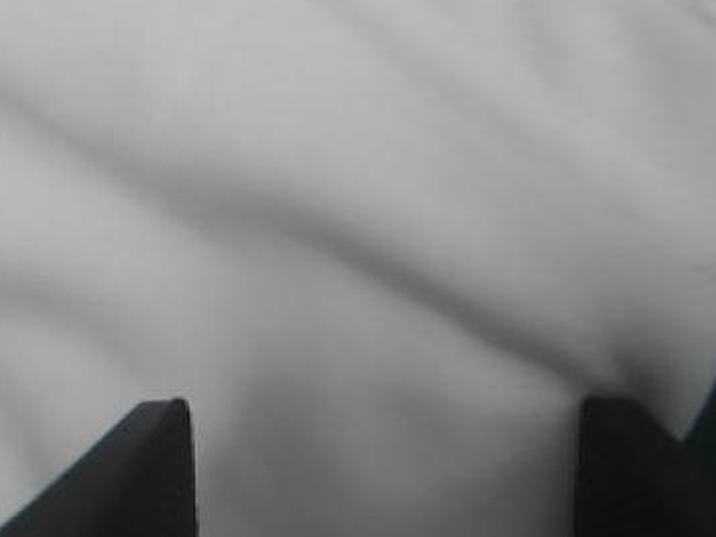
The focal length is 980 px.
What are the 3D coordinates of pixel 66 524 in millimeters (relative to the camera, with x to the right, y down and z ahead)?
(-26, 23, 90)

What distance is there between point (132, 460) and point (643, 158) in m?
0.07

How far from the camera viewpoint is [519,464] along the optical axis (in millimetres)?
131

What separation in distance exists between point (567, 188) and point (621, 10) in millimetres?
24

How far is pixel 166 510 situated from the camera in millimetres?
109

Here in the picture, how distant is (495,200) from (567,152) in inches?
0.43

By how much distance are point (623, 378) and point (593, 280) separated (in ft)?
0.04

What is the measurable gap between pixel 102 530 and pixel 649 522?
5.1 centimetres

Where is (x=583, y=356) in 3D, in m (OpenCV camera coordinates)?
(0.028, 0.011, 0.125)

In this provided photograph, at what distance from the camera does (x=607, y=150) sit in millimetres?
120

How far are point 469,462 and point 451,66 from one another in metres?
0.05

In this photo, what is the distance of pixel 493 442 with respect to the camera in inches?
5.12

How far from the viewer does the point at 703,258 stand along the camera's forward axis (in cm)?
11.7

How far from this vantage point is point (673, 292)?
0.12m

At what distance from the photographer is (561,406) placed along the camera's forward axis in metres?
0.13

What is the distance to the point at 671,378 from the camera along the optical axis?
0.406 ft

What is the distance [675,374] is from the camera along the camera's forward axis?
0.405ft

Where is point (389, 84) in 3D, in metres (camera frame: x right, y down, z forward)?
(0.004, -0.024, 0.129)
